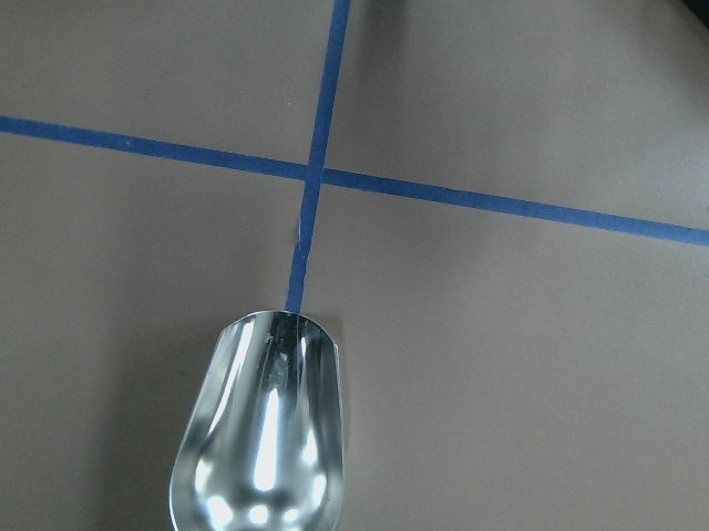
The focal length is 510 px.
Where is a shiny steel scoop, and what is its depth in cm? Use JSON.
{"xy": [259, 465], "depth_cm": 30.3}
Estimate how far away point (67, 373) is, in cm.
32.4
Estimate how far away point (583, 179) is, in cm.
33.2
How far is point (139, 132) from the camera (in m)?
0.322
